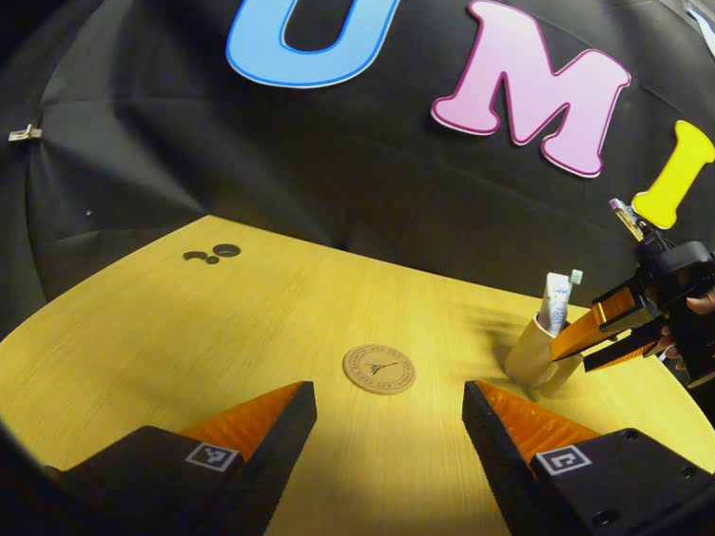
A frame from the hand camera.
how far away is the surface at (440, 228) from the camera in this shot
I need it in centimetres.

Estimated at 56.5cm.

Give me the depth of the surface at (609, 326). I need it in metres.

About 0.210m from the camera.

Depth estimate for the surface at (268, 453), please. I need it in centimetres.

Its depth is about 8.5cm.

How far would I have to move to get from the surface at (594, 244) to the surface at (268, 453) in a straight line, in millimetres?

I'd say 709mm.

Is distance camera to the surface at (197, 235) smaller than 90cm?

Yes

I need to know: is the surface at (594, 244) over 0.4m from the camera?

Yes

